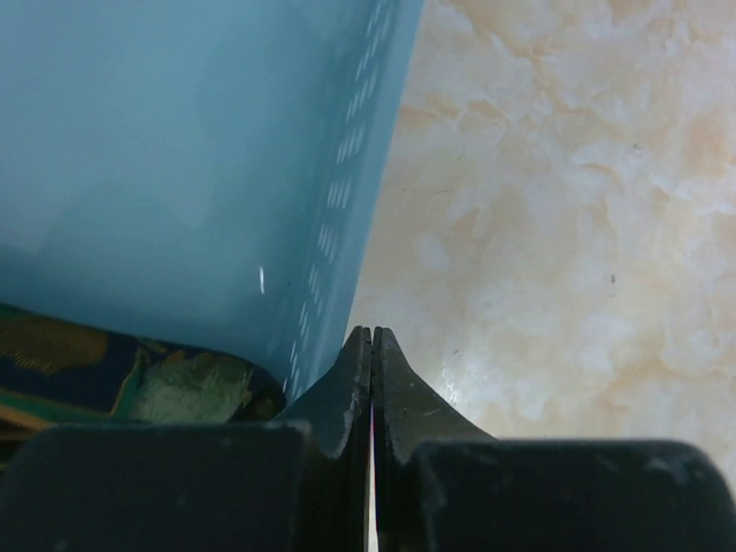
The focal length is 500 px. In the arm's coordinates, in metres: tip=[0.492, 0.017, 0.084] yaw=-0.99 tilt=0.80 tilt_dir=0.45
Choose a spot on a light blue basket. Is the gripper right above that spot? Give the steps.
Light blue basket: pixel (132, 144)
Spot straight below the gripper: (353, 311)
Gap right in the image ≈ -0.086 m
Gap up in the image ≈ 0.067 m
Image right, in the arm's axes = (cos(yaw), sin(yaw)) = (cos(-0.99), sin(-0.99)) = (0.549, -0.836)
Image up, in the arm's axes = (-sin(yaw), cos(yaw)) = (0.836, 0.549)
Move = gap right × image right + gap up × image up = -0.086 × (0.549, -0.836) + 0.067 × (0.836, 0.549) = (0.009, 0.109) m
Target = tip + move = (0.492, 0.017) + (0.009, 0.109) = (0.501, 0.126) m
Length of the move = √(0.009² + 0.109²) = 0.109 m
Lined up (within 0.02 m)? 0.109 ≥ 0.02, so no
